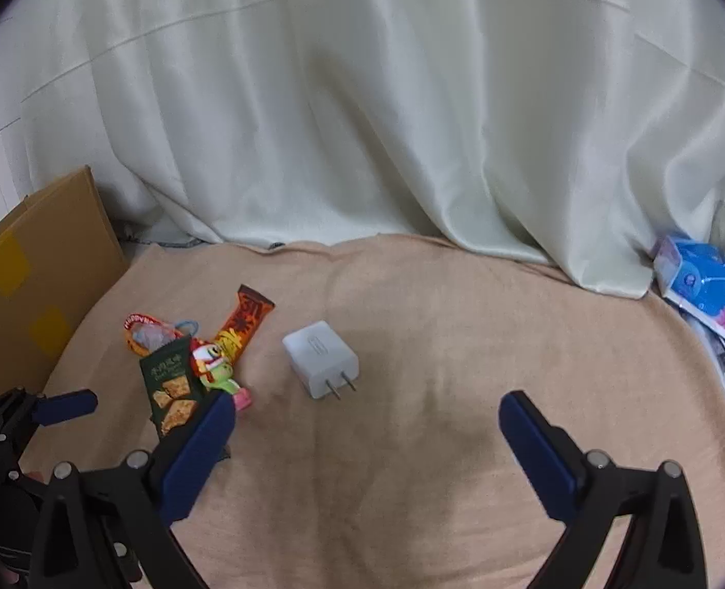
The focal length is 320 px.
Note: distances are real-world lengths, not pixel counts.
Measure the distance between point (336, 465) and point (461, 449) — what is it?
0.08 meters

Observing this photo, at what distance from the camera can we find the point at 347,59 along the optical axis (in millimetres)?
202

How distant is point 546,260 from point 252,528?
34.5cm

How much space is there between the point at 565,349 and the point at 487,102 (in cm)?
22.9

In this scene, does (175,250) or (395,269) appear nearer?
(395,269)

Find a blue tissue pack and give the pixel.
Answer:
(701, 280)

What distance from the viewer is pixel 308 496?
159 mm

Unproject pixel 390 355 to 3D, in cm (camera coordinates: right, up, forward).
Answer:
(2.1, -4.6, 23.5)

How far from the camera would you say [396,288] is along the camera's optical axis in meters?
0.29

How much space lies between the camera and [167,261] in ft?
1.18

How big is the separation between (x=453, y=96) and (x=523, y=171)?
0.324ft

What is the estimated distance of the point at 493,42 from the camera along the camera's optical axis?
19.0 cm

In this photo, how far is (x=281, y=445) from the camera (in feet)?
0.61

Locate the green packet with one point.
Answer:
(171, 388)

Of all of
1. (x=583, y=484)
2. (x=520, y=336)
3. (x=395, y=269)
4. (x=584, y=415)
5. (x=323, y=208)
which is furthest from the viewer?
(x=323, y=208)

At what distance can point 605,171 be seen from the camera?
203mm

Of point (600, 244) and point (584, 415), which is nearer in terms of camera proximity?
point (584, 415)

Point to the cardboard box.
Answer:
(37, 301)

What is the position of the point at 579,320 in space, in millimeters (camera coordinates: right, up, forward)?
(201, -23, 242)

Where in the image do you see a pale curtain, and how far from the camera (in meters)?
(366, 131), 0.273 meters

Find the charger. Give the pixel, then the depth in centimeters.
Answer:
[321,358], 20.8 centimeters

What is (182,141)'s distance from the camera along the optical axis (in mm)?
294
